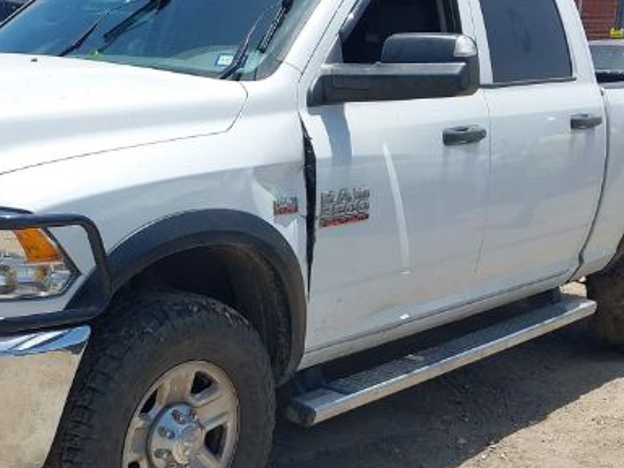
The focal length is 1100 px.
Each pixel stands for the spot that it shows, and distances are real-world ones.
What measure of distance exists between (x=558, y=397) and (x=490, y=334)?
858mm

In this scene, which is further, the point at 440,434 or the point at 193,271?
the point at 440,434

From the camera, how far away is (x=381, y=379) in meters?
4.14

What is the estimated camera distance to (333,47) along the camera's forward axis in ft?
12.6

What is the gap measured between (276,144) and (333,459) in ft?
5.19

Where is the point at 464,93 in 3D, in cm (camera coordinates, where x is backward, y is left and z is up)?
(-406, -53, 50)

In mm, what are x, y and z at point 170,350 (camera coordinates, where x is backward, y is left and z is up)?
(-3143, 405, -336)

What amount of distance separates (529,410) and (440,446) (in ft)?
2.44

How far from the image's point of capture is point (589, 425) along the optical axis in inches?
205

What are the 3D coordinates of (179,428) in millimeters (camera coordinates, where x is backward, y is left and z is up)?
(-3274, 398, -585)

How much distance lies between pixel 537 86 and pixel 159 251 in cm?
241

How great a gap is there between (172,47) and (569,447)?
2467 millimetres

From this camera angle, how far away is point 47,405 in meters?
2.82

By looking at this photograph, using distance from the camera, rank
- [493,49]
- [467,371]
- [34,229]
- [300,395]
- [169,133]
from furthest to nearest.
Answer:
[467,371] > [493,49] > [300,395] > [169,133] > [34,229]

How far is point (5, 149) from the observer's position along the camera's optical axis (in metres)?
2.91

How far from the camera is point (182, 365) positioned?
3.24m

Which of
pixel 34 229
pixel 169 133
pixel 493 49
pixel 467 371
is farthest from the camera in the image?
pixel 467 371

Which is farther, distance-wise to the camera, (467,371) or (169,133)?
(467,371)

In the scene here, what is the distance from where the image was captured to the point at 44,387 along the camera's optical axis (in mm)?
2788

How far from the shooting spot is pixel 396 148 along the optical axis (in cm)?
400

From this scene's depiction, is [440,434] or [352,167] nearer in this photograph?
[352,167]

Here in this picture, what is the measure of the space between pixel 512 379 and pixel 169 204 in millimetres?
3134

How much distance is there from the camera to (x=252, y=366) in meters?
3.48
